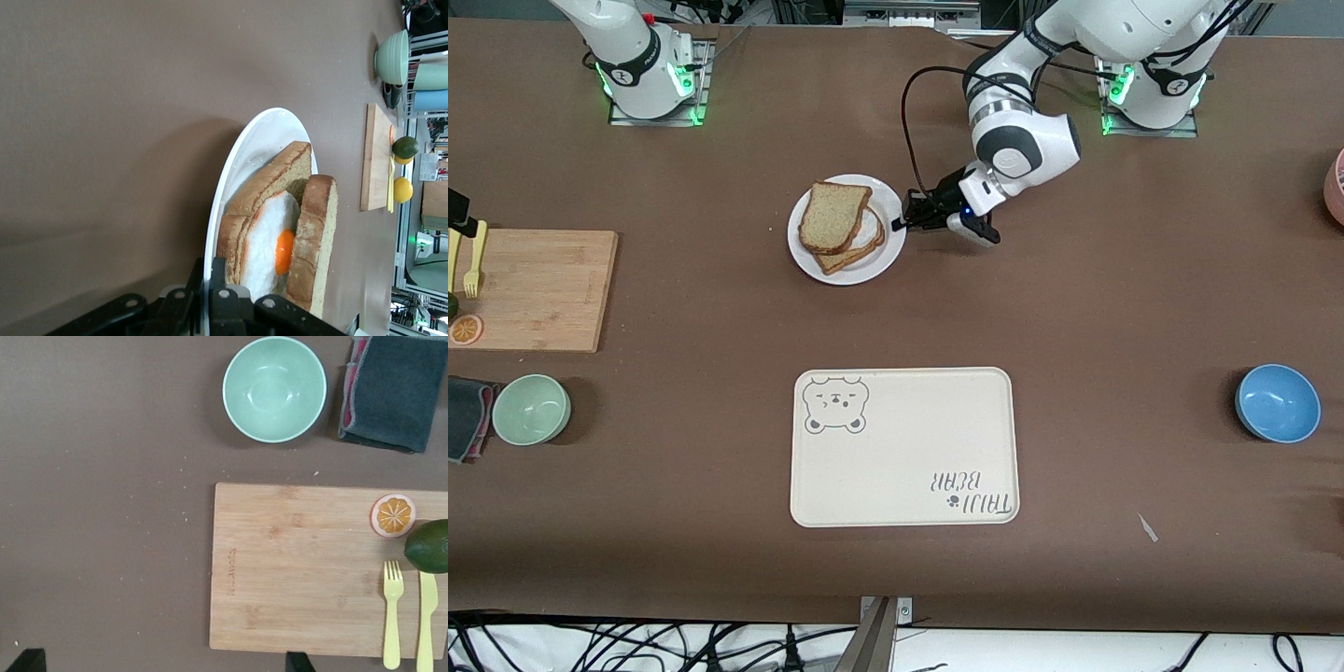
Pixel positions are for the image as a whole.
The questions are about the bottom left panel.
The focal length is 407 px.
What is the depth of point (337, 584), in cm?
54.9
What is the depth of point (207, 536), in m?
0.56
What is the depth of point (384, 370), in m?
0.49
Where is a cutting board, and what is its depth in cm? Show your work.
Pixel: (297, 574)
Edge pixels: (334, 654), (342, 487)
Size in pixels = √((342 − 334)² + (654 − 487)²) = 167 px
Physical size ≈ 23.6 cm
Depth = focal length × physical size / size in pixels = 407 × 23.6 / 167 = 57.5 cm
